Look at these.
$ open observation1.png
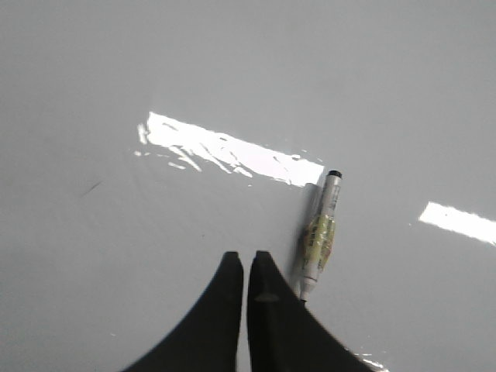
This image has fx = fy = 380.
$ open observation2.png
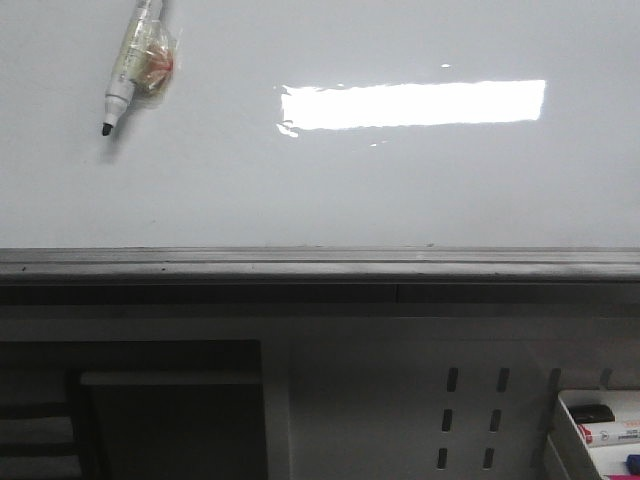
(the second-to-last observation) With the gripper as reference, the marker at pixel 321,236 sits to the right.
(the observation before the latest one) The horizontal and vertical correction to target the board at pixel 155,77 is 7.9 centimeters left and 3.0 centimeters up.
